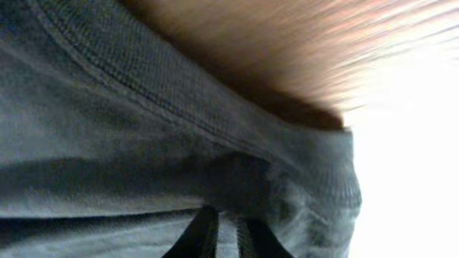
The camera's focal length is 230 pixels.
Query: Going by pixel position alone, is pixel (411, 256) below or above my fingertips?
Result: Below
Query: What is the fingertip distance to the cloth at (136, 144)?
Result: Approximately 45 millimetres
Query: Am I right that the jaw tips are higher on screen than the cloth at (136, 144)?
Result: No
